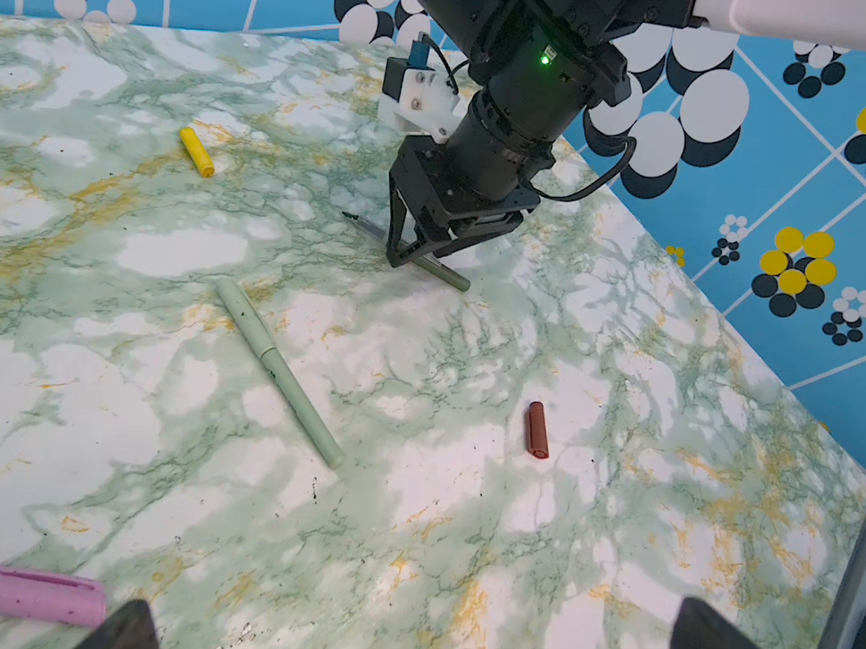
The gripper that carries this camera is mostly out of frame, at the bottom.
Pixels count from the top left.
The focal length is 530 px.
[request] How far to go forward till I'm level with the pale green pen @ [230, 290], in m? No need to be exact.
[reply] 0.25 meters
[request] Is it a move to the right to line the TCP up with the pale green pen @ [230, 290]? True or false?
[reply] False
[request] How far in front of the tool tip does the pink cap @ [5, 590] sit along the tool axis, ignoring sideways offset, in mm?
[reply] 87 millimeters
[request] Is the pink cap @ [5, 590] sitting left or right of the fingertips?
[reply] Left
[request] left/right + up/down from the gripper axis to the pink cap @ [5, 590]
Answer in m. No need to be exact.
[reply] Left by 0.16 meters / down by 0.10 meters
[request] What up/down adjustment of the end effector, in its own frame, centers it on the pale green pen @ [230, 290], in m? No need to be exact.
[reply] Down by 0.05 meters
